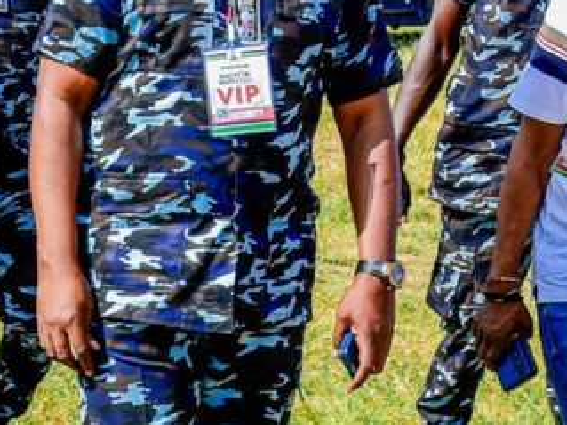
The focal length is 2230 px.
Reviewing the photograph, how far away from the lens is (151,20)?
4.24 m

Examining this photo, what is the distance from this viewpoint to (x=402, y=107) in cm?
611

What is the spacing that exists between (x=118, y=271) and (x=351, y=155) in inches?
21.6

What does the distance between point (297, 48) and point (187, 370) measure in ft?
2.16

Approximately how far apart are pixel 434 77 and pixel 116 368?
2.09 m

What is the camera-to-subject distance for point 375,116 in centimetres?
444

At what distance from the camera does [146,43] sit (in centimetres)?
426

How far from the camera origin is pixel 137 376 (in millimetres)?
4296

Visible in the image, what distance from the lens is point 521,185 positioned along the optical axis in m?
4.66

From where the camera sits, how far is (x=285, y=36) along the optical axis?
428 cm

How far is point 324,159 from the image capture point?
13.3 metres

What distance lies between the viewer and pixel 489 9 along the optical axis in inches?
240

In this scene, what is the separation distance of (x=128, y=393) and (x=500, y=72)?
82.2 inches

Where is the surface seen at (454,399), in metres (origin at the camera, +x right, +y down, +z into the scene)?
(0.45, 0.49, 6.05)

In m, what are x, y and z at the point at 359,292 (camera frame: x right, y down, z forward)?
(0.15, 0.15, 4.38)

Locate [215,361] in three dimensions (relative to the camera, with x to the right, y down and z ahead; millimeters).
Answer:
(-132, 292, 4383)

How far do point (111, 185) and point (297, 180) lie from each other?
364 millimetres
